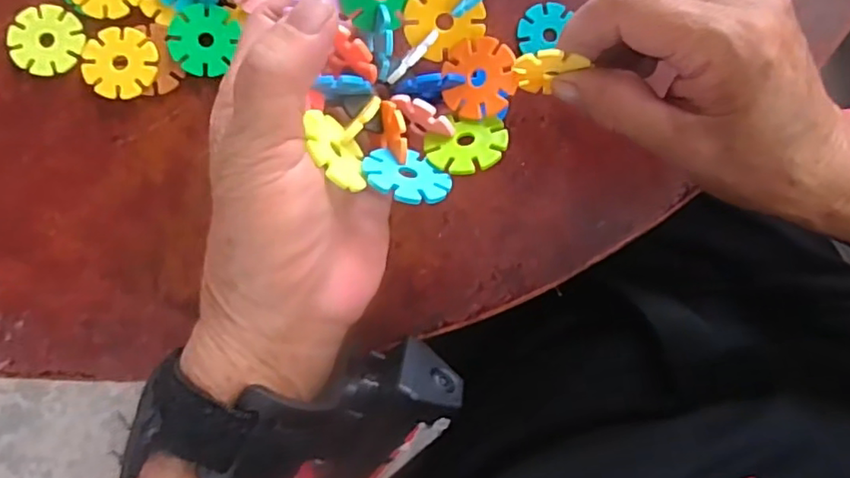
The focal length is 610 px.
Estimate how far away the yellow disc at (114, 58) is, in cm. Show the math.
Edge pixels: (80, 63), (158, 63)
True span ≈ 3.5 cm
Span in pixels = 158 - 80 = 78 px
Distance from the camera = focal length * true span / span in pixels = 610 * 3.5 / 78 = 27.4 cm
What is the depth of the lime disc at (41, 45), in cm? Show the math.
Edge pixels: (6, 40), (85, 40)
True span ≈ 3.5 cm
Span in pixels = 85 - 6 = 79 px
Distance from the camera = focal length * true span / span in pixels = 610 * 3.5 / 79 = 27.0 cm
